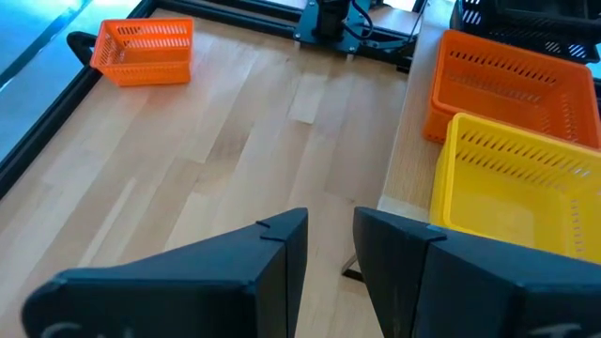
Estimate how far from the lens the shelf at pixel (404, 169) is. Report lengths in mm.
It's 333 millimetres away.

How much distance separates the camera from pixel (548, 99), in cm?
Maybe 35.8 centimetres.

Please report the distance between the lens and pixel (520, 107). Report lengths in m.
That's 0.378 metres.

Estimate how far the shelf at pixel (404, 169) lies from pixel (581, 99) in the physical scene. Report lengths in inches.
About 7.8 inches, straight-line.

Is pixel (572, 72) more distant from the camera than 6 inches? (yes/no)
yes

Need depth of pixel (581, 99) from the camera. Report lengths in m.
Roughly 0.316 metres from the viewpoint.

